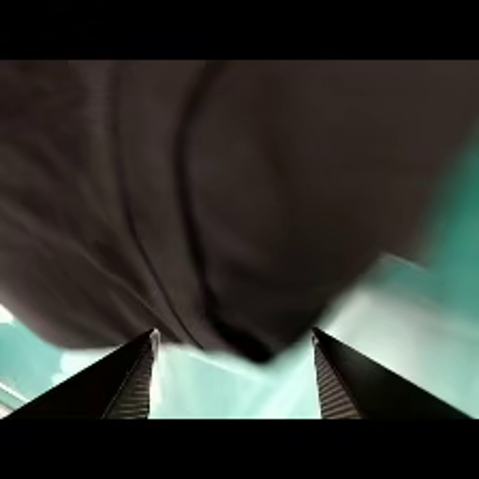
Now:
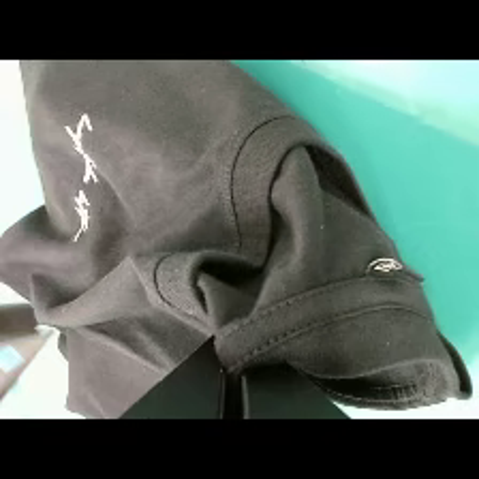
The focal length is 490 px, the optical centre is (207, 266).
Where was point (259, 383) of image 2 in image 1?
on the gripper
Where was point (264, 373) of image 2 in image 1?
on the gripper
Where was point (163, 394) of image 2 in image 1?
on the gripper
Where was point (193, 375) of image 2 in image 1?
on the gripper
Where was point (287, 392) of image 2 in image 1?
on the gripper
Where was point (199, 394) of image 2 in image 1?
on the gripper
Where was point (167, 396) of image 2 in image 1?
on the gripper
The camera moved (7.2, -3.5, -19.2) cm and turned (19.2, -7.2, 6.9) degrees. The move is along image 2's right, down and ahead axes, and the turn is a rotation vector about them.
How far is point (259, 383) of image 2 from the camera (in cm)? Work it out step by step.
Match in image 1: it moves with the camera, so can't triangulate
Depth: about 12.1 cm
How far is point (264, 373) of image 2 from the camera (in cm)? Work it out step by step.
Match in image 1: it moves with the camera, so can't triangulate
Depth: about 12.6 cm
